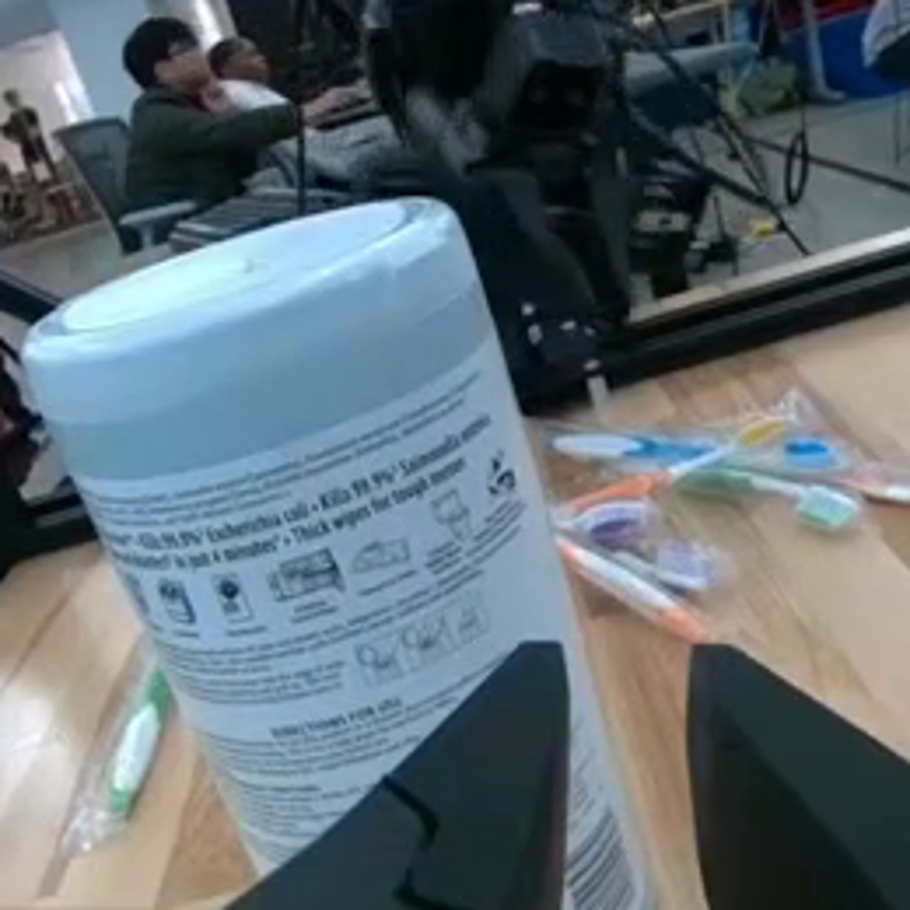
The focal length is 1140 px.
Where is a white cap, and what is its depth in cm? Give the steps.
Pixel: (295, 299)
Endpoints: (31, 380), (471, 254)
Apparent size = sqrt((471 - 31)^2 + (380 - 254)^2) = 458 px
Actual size: about 9.8 cm
Distance = focal length * actual size / apparent size = 1140 * 9.8 / 458 = 24.4 cm
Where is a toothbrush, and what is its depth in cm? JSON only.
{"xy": [631, 589], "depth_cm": 50.4}
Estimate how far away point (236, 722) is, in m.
0.259
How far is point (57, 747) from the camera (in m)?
0.526
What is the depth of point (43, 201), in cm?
466.6
